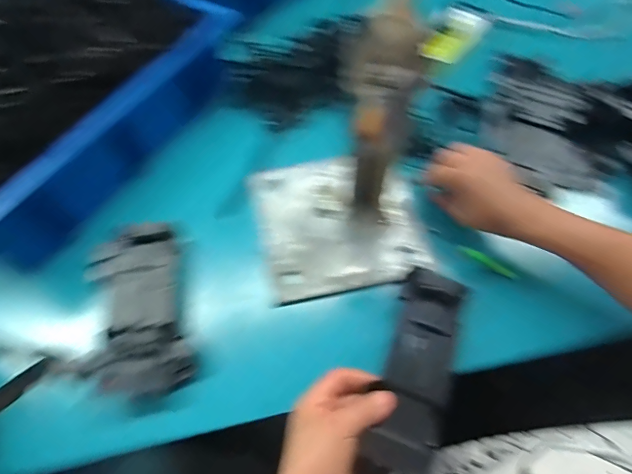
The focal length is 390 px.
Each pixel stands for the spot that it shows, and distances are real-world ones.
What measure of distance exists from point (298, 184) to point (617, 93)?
459mm

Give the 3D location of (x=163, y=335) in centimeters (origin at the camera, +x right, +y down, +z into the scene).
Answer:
(-16.2, 10.5, 41.6)

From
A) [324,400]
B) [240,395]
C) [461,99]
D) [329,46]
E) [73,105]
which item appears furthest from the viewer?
[461,99]

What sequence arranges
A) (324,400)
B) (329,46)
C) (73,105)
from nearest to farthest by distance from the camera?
(324,400)
(73,105)
(329,46)

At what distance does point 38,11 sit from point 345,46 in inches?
14.27

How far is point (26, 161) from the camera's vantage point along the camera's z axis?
1.433ft

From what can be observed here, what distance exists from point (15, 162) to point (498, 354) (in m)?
0.563

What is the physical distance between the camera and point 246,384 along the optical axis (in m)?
0.417

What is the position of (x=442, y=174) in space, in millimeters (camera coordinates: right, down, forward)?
(151, -74, 469)

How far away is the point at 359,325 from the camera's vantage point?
1.489 ft

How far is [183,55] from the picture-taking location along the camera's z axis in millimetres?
558

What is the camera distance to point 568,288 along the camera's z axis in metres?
0.449

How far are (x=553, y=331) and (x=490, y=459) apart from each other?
154 millimetres

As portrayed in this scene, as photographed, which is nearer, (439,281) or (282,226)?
(439,281)

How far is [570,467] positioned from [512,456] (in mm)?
41

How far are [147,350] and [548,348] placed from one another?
0.420m

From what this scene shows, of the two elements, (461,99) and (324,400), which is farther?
(461,99)

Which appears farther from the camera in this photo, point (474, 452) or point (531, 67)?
point (531, 67)

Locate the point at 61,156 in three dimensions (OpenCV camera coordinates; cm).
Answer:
(-29.9, -9.4, 46.0)

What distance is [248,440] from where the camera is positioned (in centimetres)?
43.0

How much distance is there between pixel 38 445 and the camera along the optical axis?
388 millimetres

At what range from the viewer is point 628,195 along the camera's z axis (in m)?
0.511

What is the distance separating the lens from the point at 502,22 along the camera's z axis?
0.669m
